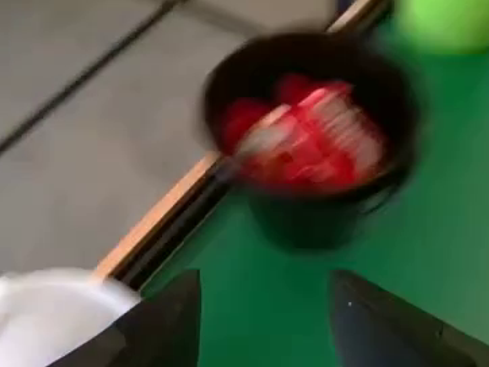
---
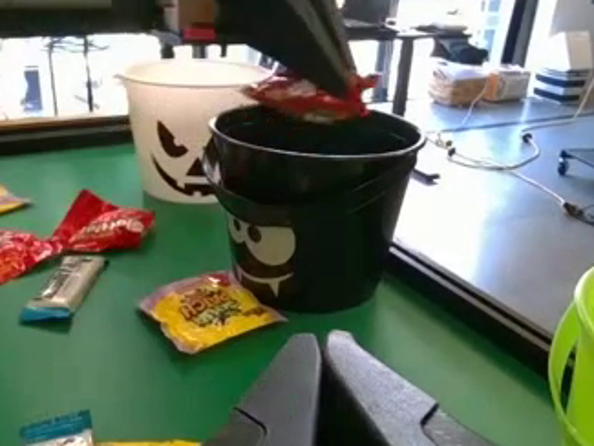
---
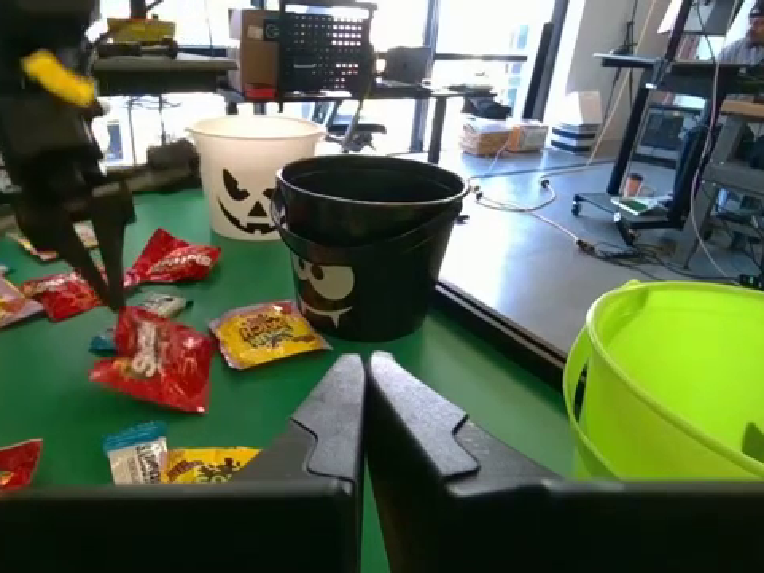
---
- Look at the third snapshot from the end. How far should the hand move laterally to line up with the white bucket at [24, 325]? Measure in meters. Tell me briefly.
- 0.134 metres to the left, approximately.
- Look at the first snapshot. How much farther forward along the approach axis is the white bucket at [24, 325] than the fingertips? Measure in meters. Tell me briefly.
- 0.127 metres forward.
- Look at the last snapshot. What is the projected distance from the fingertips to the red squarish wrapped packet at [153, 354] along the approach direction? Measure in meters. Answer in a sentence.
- The red squarish wrapped packet at [153, 354] is 0.203 metres ahead.
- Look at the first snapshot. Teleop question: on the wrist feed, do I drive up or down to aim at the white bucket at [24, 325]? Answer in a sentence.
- The answer is down.
